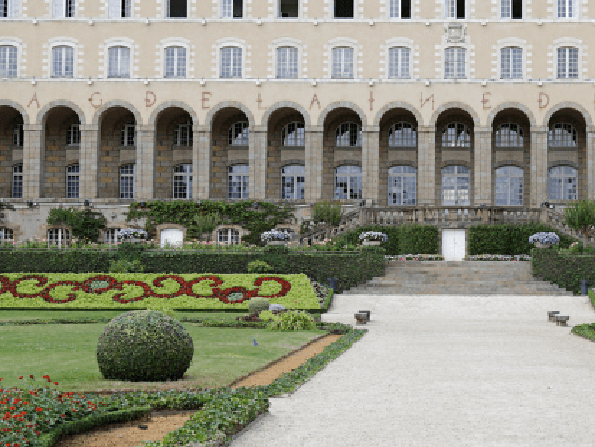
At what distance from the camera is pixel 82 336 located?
2169 centimetres

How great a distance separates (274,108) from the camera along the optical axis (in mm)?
48482

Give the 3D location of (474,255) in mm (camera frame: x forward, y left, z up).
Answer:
(42052, -6423, -1194)

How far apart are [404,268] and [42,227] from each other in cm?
1766

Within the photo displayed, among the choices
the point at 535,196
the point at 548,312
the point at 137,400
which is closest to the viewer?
the point at 137,400

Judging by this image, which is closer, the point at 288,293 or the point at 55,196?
the point at 288,293

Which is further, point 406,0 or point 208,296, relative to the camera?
point 406,0

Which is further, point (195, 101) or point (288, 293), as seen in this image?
point (195, 101)

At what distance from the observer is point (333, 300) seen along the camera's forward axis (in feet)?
102

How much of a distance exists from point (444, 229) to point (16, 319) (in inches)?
800

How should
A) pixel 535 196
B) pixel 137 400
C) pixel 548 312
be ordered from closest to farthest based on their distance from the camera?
pixel 137 400
pixel 548 312
pixel 535 196

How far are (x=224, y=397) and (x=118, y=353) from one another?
2.12 m

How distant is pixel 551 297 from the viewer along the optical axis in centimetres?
3164

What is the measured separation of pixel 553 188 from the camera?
49075mm

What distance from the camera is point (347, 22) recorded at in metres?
48.0

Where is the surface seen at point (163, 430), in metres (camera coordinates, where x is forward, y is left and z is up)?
(11.63, 1.26, -1.98)

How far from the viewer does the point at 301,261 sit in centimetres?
3294

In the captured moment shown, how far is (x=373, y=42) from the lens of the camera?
4795 centimetres

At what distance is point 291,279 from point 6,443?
20702 mm

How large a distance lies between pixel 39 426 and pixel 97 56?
3974cm

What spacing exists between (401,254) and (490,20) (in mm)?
11637

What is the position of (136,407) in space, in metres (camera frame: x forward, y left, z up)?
(12.43, 1.63, -1.87)

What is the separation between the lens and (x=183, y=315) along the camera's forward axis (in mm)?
27024
